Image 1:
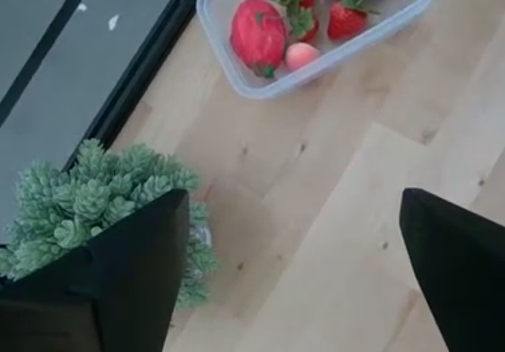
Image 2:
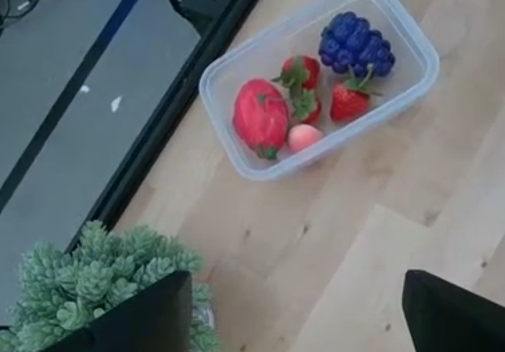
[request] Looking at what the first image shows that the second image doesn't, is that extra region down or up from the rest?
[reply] down
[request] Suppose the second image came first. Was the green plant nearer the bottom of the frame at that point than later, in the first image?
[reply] yes
